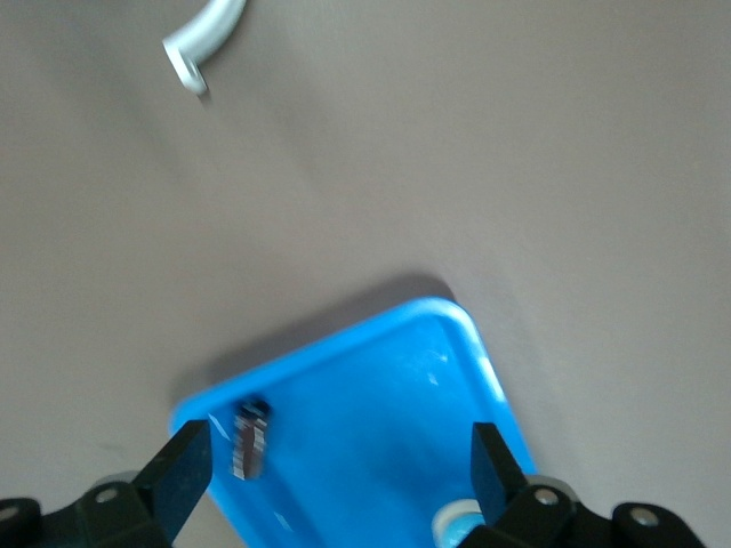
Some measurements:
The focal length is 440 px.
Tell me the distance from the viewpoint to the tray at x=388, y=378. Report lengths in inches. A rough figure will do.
It's roughly 15 in from the lens.
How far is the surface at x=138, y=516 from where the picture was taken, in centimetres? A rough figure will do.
9 cm from the camera.
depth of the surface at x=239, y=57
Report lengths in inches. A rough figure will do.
Somewhere near 12 in.
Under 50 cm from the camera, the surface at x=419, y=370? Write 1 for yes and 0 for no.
1
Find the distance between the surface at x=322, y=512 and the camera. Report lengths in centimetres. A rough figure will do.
Maybe 42 cm.
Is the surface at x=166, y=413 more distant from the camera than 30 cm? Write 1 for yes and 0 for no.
1
